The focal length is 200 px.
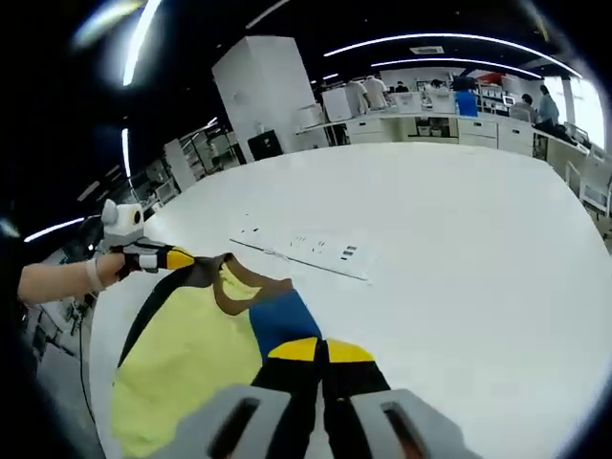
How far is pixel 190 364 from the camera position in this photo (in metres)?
0.158

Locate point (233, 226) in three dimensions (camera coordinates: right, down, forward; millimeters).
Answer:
(-186, -39, 420)

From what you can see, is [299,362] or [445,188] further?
[445,188]

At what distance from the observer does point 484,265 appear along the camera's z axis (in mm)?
162

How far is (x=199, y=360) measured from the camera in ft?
0.531

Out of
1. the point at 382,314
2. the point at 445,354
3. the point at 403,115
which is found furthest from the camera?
the point at 403,115

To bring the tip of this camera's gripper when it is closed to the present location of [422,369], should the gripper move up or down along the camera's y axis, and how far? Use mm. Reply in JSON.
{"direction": "down", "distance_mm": 40}

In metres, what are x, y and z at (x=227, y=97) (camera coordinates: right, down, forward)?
(-1.421, -2.302, 2.310)

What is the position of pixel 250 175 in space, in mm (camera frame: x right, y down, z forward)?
(-298, -301, 822)

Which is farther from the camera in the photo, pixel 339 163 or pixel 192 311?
pixel 339 163

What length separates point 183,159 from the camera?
4606mm

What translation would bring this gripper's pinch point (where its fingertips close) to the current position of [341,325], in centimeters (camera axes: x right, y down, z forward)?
(1.1, 1.9, 4.3)

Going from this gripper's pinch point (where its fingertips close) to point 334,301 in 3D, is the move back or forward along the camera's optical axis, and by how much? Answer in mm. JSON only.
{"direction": "forward", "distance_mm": 68}

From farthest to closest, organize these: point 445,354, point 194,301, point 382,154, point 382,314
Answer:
1. point 382,154
2. point 194,301
3. point 382,314
4. point 445,354

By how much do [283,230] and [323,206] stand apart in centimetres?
8.9

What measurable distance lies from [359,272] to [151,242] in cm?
34.4

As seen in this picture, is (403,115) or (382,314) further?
(403,115)

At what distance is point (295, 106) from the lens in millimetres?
2412

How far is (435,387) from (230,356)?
18.2 centimetres

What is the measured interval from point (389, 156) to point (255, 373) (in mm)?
577

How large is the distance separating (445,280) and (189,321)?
29.5cm

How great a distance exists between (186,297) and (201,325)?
0.198 feet

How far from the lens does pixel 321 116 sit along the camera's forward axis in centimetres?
208.8

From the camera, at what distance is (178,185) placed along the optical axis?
4670 mm

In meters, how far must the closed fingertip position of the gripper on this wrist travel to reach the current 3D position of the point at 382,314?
0.062

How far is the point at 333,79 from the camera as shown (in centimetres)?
432.7

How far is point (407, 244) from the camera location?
226 mm
